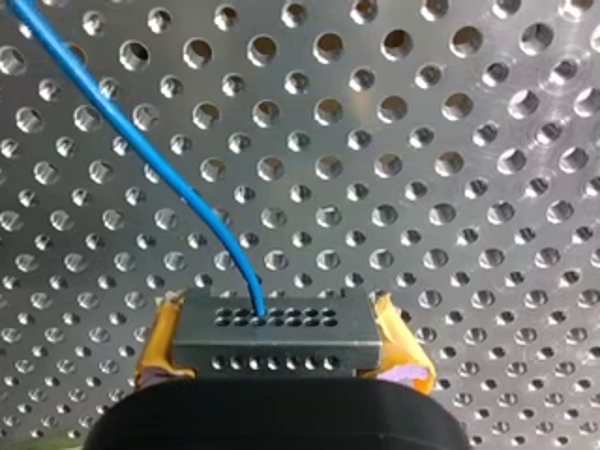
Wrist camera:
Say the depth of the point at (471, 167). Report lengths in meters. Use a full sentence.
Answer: Along the camera's viewing axis, the point at (471, 167) is 0.197 meters out.
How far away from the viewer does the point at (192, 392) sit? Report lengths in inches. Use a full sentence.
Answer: From the lens, the point at (192, 392) is about 3.2 inches away.
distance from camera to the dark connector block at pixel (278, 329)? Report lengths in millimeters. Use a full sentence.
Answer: The camera sees the dark connector block at pixel (278, 329) at a depth of 114 millimeters.
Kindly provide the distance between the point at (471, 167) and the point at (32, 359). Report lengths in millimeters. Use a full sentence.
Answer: A straight line from the point at (471, 167) to the point at (32, 359) would be 206 millimeters long.
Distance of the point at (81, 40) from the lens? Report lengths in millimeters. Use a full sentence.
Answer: The camera sees the point at (81, 40) at a depth of 172 millimeters.
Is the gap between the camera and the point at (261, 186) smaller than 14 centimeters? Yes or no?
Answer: no
